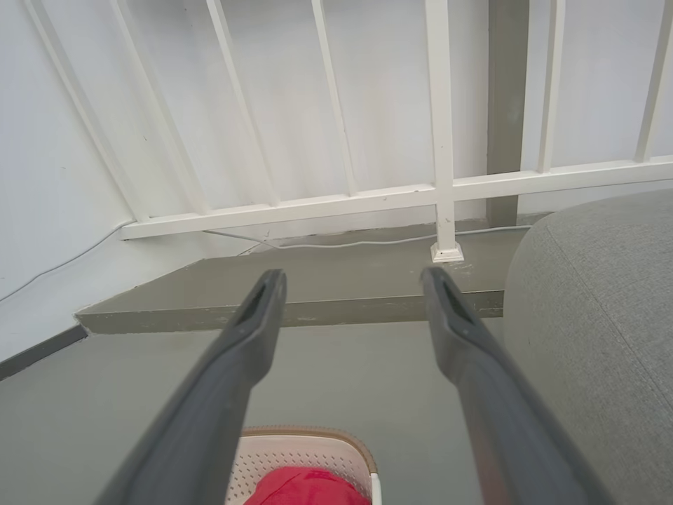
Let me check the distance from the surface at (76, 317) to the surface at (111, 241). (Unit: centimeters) 23.4 cm
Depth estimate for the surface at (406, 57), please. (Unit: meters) 0.812 m
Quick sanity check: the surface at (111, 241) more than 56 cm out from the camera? yes
